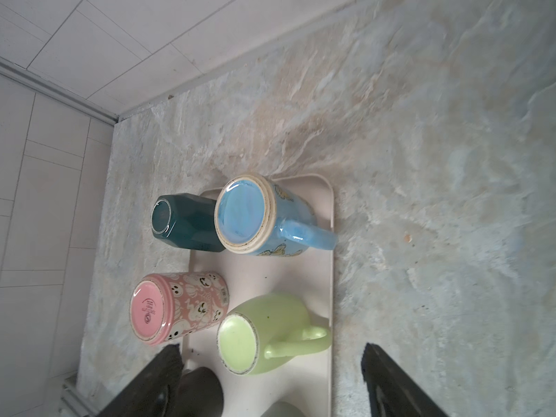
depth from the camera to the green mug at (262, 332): 23.3 cm
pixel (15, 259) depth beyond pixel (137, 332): 25.9 cm
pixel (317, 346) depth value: 24.5 cm
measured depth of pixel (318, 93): 36.6 cm
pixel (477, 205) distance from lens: 24.6 cm
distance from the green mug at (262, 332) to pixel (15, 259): 71.6 cm
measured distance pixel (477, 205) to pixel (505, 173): 3.6 cm
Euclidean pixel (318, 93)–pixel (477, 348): 34.6 cm
